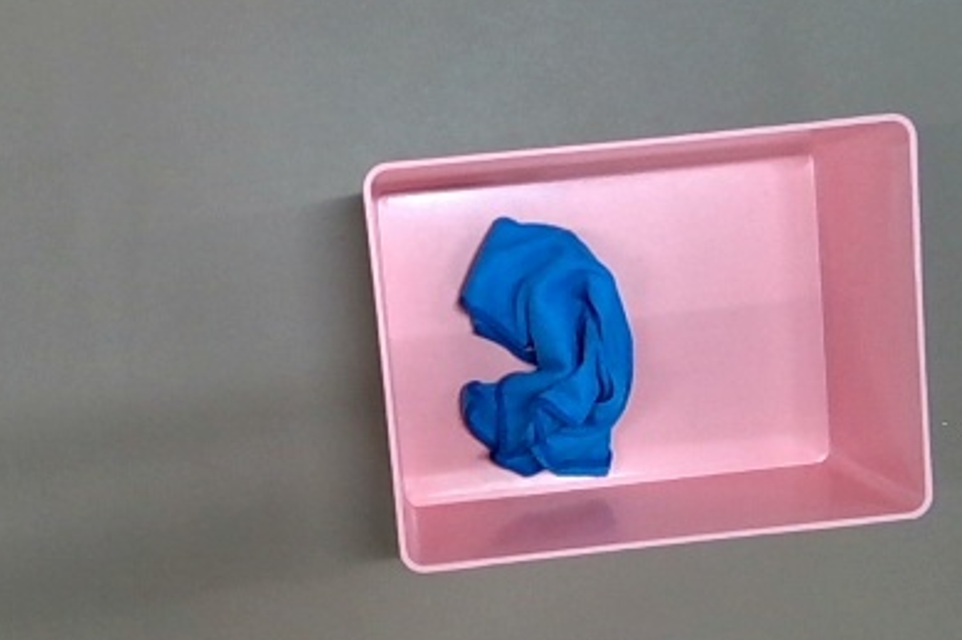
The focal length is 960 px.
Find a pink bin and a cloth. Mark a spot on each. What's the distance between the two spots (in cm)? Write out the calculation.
Pink bin: at (646, 532), depth ~ 58.6 cm
Cloth: at (547, 349), depth ~ 60.8 cm
Difference in the image plane ~ 12.5 cm
Depth difference = 60.8 - 58.6 = 2.2 cm
Distance = sqrt(difference in the image plane**2 + depth difference**2) = sqrt(12.5**2 + 2.2**2) = 12.7 cm
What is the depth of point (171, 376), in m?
0.65
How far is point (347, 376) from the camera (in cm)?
65.2
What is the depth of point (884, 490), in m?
0.60
